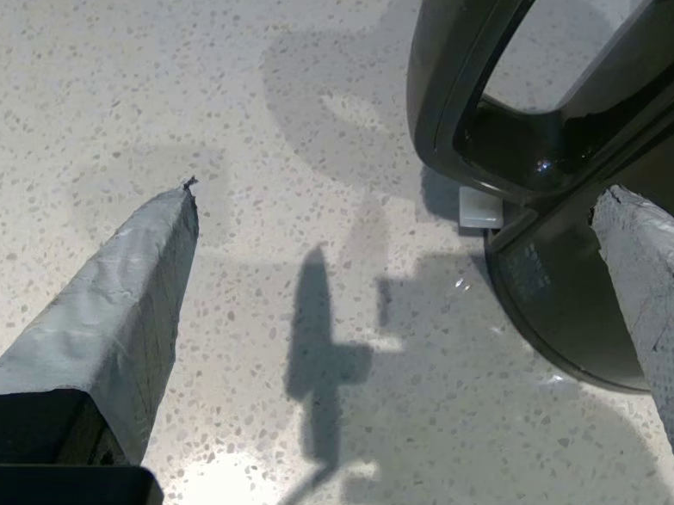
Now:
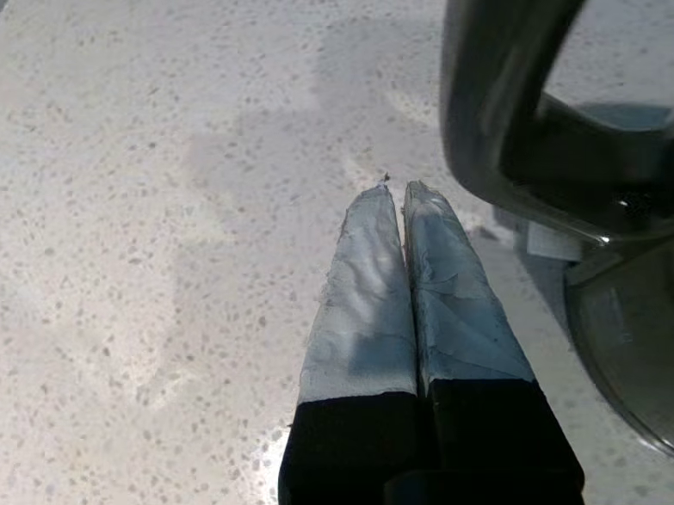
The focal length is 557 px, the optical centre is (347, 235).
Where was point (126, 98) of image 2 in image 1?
[87, 110]
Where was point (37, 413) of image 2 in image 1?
hidden
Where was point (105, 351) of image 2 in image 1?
hidden
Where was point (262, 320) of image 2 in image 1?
[230, 315]
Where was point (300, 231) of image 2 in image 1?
[264, 233]
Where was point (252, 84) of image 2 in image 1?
[213, 100]
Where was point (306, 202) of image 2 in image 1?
[267, 207]
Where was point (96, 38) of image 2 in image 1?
[55, 52]
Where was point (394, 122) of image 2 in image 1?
[345, 137]
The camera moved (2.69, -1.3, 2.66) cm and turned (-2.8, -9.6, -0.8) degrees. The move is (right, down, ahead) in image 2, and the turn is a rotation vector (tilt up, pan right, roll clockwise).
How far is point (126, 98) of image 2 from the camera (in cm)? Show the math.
Match in image 1: (87, 110)
Lens distortion: small
Without the rotation = (87, 110) rotated by (2.8, 9.6, 0.8) degrees = (193, 87)
Parallax in x = 193 - 126 = 67 px
Pixels from centre = 193 - 347 = -154 px
Depth = (focal length · move right - pixels from centre · move ahead) / parallax = (557 · 2.69 - (-154) · 2.66) / 67 = (1498.33 - (-409.64)) / 67 = 1907.97 / 67 = 28.5 cm
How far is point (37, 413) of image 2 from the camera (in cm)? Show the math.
Match in image 1: hidden, so can't triangulate
Depth by eye ≈ 24.6 cm
